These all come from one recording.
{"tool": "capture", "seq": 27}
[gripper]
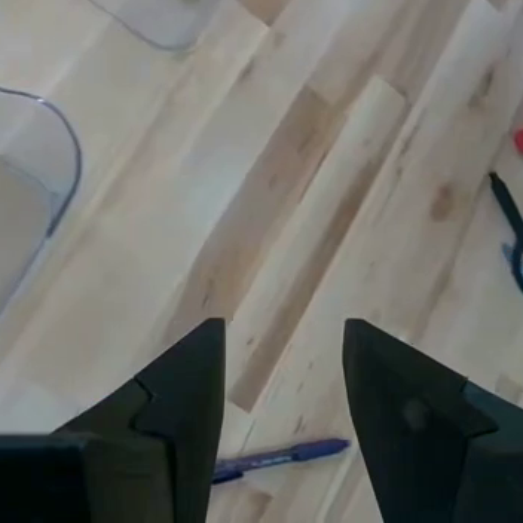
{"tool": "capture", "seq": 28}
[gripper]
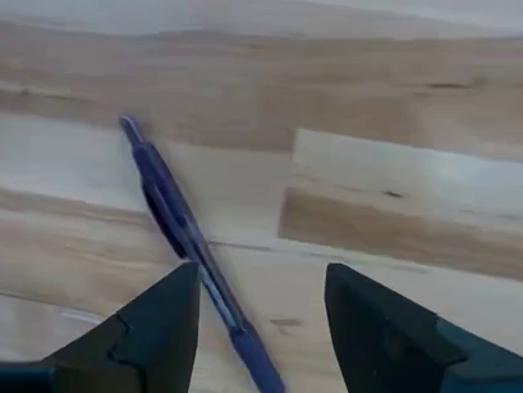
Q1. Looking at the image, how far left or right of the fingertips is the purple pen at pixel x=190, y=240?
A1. left: 2.7 cm

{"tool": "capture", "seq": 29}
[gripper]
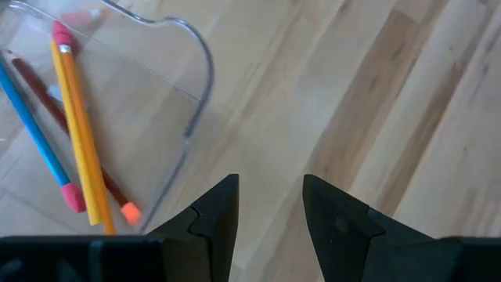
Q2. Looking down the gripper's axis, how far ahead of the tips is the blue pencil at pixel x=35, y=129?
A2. around 10.3 cm

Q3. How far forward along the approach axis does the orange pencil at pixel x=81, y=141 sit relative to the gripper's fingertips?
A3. around 9.2 cm

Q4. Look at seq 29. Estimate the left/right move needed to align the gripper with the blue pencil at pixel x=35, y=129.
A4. left: 19.2 cm

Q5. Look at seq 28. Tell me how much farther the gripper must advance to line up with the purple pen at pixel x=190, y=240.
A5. around 6.3 cm

